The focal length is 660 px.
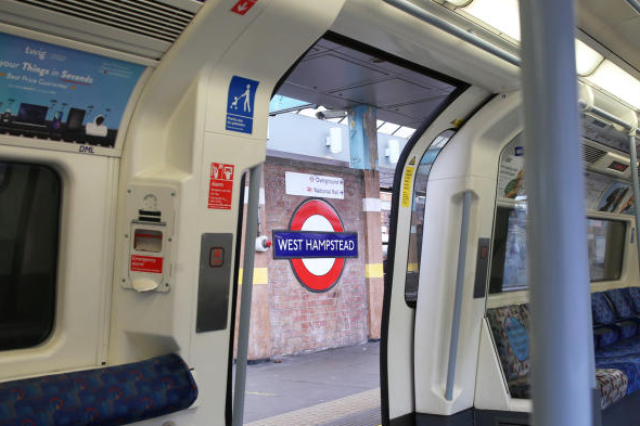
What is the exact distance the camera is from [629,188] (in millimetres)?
7865

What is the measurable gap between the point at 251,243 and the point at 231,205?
0.24 metres

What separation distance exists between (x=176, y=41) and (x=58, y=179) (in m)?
0.75

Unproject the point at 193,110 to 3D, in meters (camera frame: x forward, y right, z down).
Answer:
(2.78, -0.54, -0.44)

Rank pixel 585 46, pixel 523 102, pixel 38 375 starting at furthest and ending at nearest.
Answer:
pixel 585 46 → pixel 38 375 → pixel 523 102

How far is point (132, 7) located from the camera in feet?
8.01

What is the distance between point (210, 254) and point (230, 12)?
101 centimetres

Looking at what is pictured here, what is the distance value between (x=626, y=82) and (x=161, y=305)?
4127 millimetres

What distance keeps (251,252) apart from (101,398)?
0.90 metres

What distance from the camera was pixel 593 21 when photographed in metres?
4.27

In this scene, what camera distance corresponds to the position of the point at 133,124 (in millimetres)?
2793

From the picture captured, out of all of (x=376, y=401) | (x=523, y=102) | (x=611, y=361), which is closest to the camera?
(x=523, y=102)

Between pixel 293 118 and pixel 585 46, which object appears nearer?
pixel 585 46

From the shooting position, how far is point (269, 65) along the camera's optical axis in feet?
9.68

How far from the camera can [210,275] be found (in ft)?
9.36

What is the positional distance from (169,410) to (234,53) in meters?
1.51

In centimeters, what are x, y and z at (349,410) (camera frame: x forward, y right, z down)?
(657, 30, 199)

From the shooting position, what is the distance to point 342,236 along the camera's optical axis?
11.5 m

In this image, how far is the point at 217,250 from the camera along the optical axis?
9.43ft

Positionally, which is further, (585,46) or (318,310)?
(318,310)

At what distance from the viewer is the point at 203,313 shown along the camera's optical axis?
2831 millimetres

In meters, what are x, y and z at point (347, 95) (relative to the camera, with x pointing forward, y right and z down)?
(8.79, 0.36, -1.55)

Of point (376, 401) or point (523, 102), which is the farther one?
point (376, 401)
